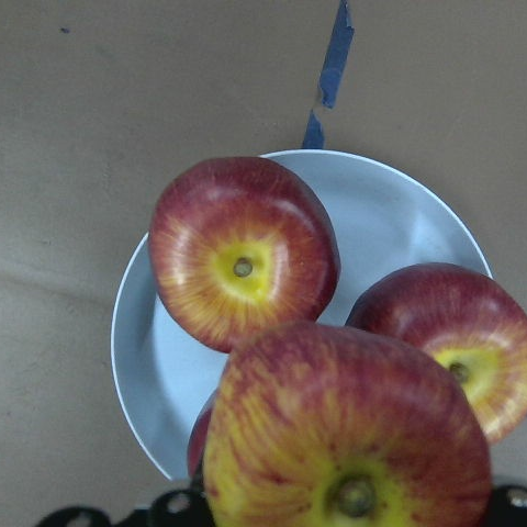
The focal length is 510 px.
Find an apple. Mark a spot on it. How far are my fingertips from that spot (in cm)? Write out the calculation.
Where the fingertips would meet: pixel (326, 448), depth ~ 16.0 cm
Apple: pixel (246, 260), depth ~ 18.3 cm
Forward = object depth - fingertip depth = 18.3 - 16.0 = 2.3 cm
Right of the fingertips ~ -2.7 cm
Down from the fingertips ~ -5.9 cm
Total distance = sqrt(forward**2 + right**2 + down**2) = sqrt(2.3**2 + (-2.7)**2 + (-5.9)**2) = 6.9 cm
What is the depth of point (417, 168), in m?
0.25
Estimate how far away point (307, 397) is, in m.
0.10
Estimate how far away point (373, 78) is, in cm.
24.5
